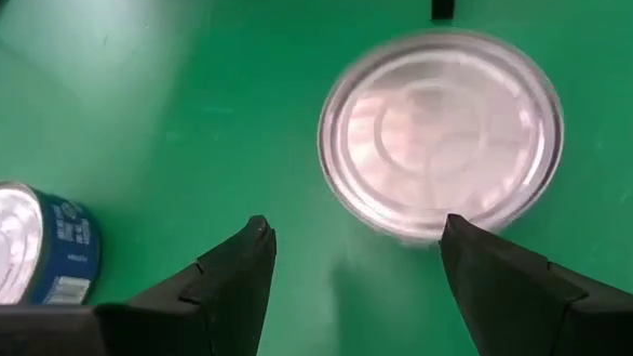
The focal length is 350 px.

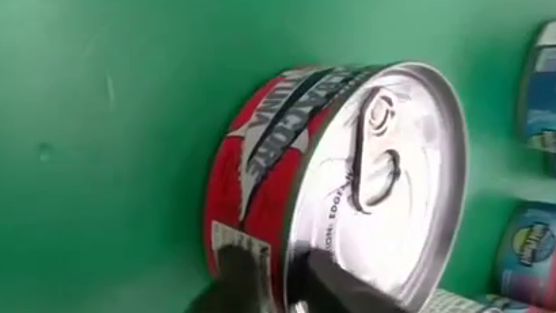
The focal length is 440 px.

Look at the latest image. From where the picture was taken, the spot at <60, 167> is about nine centimetres away.
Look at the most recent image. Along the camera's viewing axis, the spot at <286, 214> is ten centimetres out.
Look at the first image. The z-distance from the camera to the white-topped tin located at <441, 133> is thirteen centimetres.
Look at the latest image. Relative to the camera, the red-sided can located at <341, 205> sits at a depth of eleven centimetres.
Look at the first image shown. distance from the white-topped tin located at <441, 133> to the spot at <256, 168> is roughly ten centimetres
